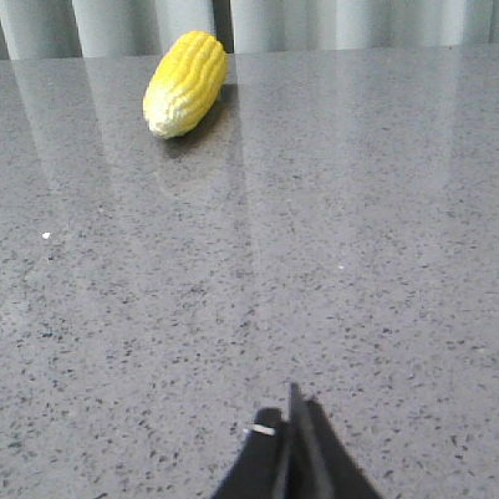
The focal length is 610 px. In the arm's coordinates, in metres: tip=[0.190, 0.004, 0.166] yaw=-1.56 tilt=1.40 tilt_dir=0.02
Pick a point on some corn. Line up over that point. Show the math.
Corn: pixel (184, 82)
Where the gripper would land: below the image
Gap right in the image ≈ -0.074 m
Gap up in the image ≈ 0.365 m
Image right, in the arm's axes = (cos(yaw), sin(yaw)) = (cos(-1.56), sin(-1.56)) = (0.011, -1.000)
Image up, in the arm's axes = (-sin(yaw), cos(yaw)) = (1.000, 0.011)
Move = gap right * image right + gap up * image up = -0.074 * (0.011, -1.000) + 0.365 * (1.000, 0.011) = (0.364, 0.078) m
New position = tip + move = (0.190, 0.004) + (0.364, 0.078) = (0.554, 0.082) m
Length of the move = sqrt(0.364^2 + 0.078^2) = 0.372 m
Lined up before moving (within 0.02 m)? 0.372 >= 0.02, so no
